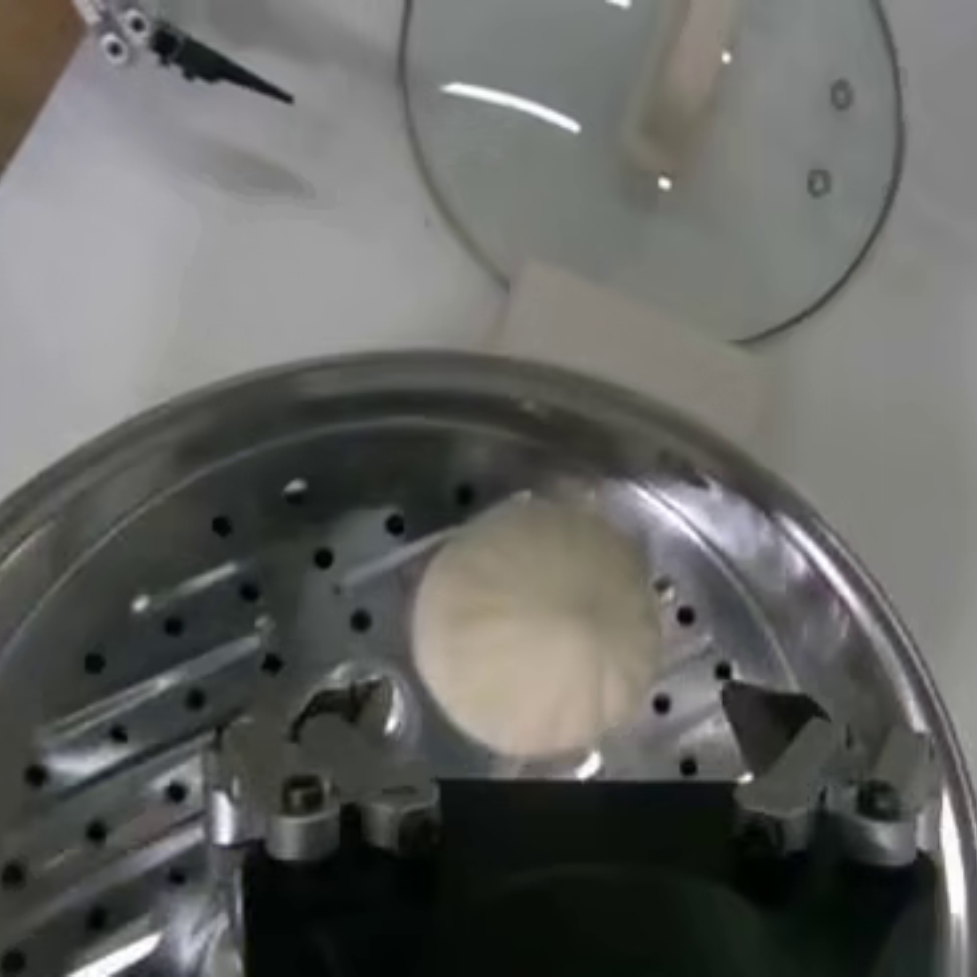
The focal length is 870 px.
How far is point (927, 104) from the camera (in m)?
0.504
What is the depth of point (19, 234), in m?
0.405
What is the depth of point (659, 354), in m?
0.458
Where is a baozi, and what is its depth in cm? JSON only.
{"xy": [534, 633], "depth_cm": 24.5}
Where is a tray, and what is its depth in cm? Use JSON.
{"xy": [168, 691], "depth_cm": 26.4}
